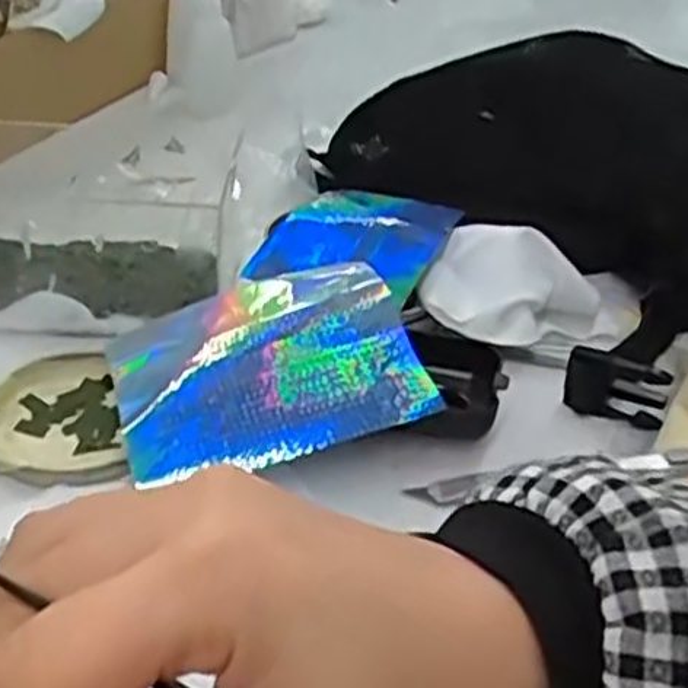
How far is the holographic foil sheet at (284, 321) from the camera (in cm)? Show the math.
Opposite edges: (105, 353), (441, 246)
True size ≈ 16.4 cm
Apparent size = √((441 - 105)² + (353 - 246)²) = 353 px
Focal length ≈ 980 px
Distance = focal length × true size / apparent size = 980 × 16.4 / 353 = 45.5 cm
